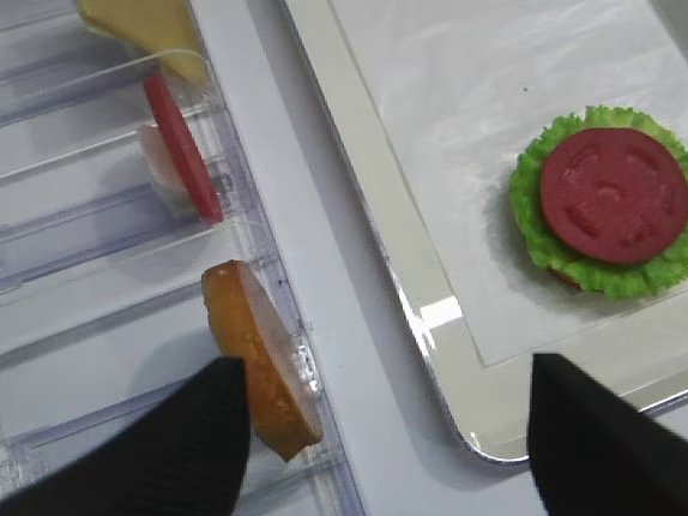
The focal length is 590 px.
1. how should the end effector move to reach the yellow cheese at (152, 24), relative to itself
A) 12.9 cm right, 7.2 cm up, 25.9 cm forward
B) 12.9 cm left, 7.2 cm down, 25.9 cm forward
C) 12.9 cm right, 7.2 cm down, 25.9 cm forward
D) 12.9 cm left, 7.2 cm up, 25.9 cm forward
D)
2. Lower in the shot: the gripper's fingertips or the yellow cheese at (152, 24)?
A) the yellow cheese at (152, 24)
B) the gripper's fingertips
B)
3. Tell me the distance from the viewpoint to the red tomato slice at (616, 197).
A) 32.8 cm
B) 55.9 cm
A)
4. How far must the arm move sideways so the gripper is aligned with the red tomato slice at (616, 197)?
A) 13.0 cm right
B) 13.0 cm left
A)
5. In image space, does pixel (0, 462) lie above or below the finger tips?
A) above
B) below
B)
